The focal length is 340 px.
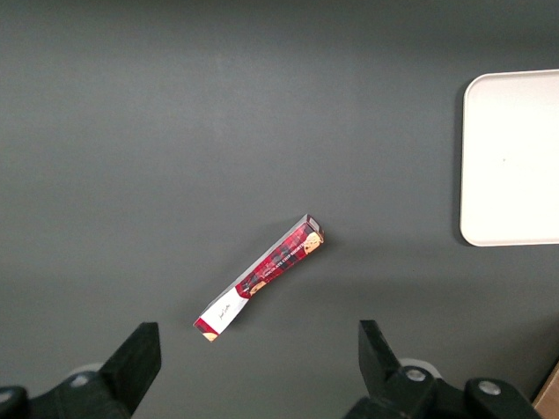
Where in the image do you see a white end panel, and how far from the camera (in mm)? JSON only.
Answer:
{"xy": [224, 310], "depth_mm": 509}

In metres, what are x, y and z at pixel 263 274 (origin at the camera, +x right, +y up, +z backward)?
(-0.023, -0.094, -0.492)

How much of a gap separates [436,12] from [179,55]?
1.304 feet

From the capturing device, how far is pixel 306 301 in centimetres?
58.7

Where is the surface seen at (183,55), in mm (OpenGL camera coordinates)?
(-151, 243, -539)

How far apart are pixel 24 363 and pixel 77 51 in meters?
0.569

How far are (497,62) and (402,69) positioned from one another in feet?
0.465

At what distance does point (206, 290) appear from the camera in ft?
1.951

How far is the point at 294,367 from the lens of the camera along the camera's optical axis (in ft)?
1.989

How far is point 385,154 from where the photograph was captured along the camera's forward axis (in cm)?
54.4

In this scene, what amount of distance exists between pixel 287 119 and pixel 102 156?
1.029 feet

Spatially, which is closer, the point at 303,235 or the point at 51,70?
the point at 303,235

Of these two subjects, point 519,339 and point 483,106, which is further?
point 519,339

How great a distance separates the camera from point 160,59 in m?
0.542

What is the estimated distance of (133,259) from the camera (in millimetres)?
594

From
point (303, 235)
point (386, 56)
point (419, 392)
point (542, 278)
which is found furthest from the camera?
point (542, 278)

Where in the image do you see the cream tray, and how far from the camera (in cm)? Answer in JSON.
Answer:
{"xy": [512, 155], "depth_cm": 53.1}

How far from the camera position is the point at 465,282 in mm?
566

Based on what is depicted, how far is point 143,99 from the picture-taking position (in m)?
0.552
